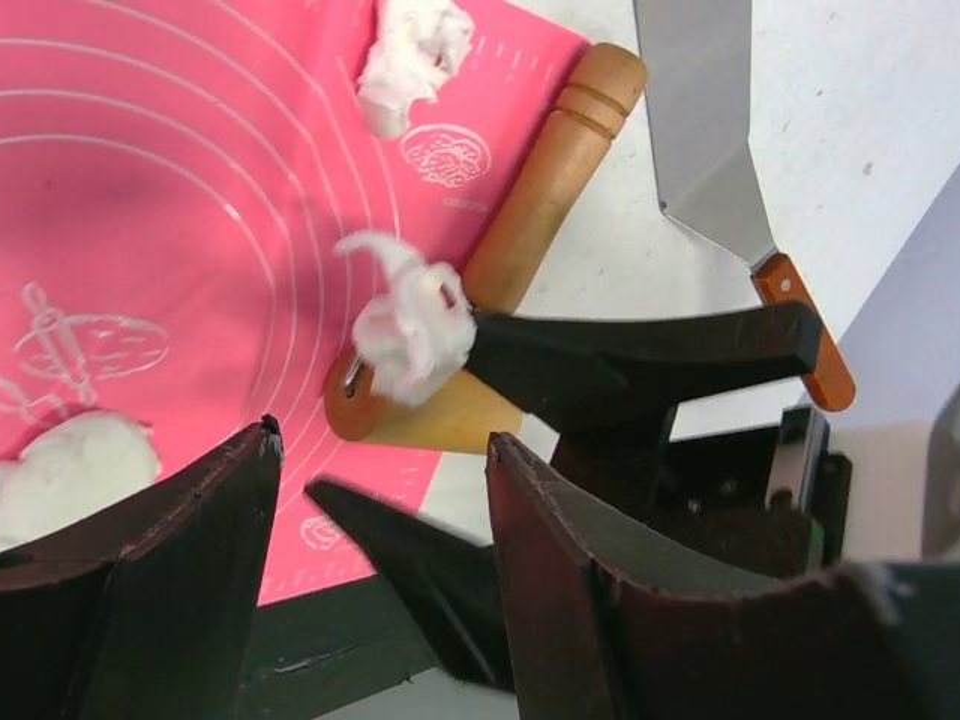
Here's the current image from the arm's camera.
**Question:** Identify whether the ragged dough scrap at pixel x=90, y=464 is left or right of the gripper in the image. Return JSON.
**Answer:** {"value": "left"}

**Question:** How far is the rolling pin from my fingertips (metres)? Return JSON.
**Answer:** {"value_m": 0.139}

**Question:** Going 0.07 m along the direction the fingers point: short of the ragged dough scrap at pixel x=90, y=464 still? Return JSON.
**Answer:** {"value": false}

